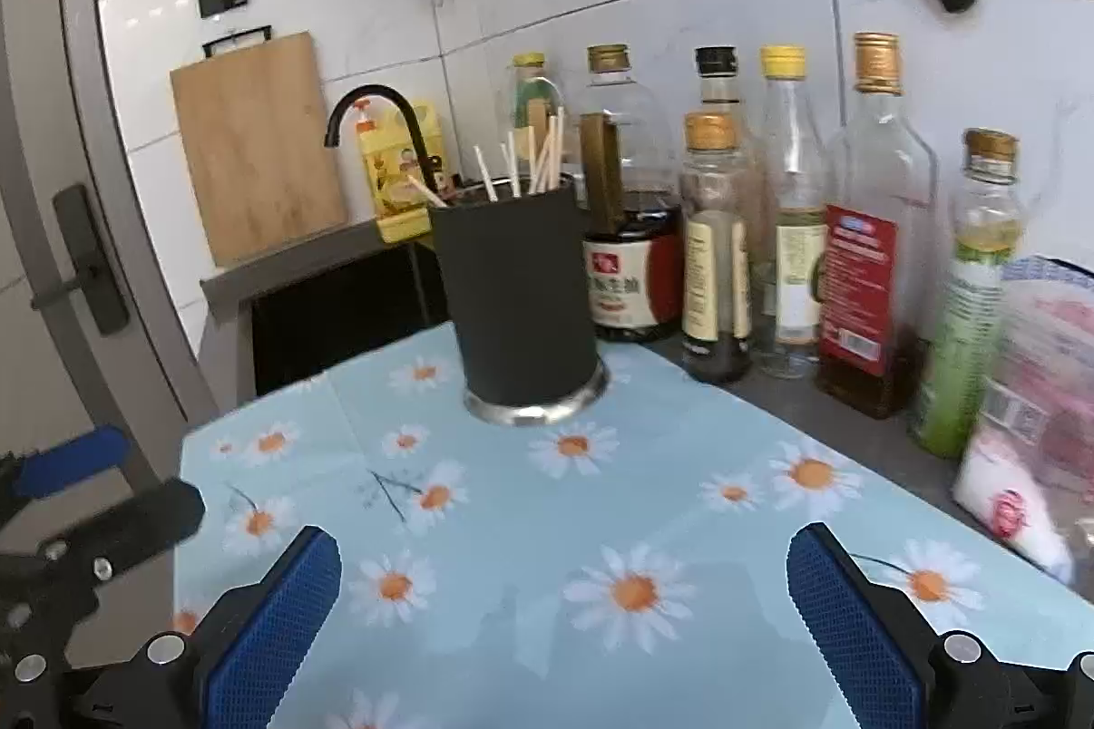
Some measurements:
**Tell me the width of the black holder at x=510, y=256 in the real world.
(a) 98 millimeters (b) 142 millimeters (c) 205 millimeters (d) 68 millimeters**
a

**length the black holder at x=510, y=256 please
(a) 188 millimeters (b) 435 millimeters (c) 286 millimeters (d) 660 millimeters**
a

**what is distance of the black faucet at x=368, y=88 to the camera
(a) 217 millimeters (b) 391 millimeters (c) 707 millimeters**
c

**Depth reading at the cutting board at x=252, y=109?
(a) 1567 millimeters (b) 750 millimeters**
b

